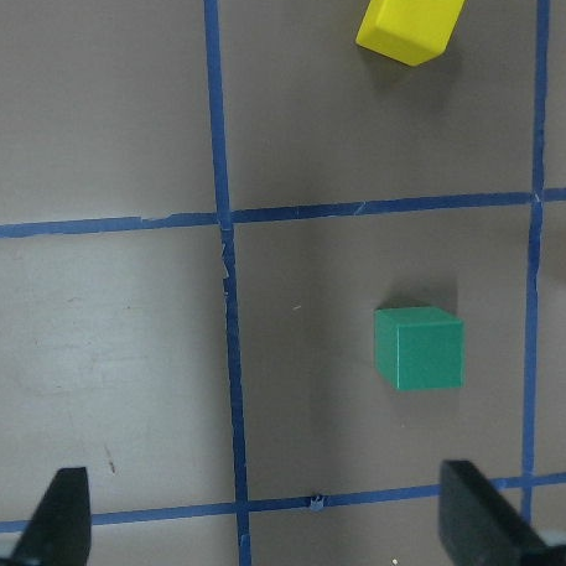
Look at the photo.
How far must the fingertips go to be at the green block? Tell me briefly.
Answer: I estimate 10.9 in.
